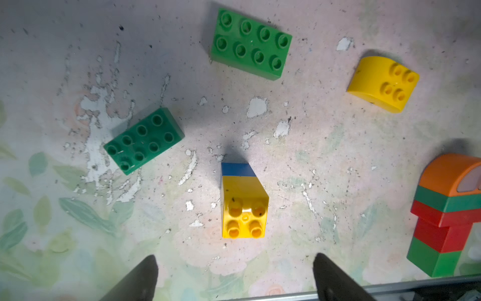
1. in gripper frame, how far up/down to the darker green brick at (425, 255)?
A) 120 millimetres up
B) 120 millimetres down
B
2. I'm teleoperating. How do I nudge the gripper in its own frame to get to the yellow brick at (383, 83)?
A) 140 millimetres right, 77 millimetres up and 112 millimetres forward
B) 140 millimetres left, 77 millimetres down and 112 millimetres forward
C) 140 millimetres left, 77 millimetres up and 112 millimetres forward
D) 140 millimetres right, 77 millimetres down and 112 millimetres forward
A
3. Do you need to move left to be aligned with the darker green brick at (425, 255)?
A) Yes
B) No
B
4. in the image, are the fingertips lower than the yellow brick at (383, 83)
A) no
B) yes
B
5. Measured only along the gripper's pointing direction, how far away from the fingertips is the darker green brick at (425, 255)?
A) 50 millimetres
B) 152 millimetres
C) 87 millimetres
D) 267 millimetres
C
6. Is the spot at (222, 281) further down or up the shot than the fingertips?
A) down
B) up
A
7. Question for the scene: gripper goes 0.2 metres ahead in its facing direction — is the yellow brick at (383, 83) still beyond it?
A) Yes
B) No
B
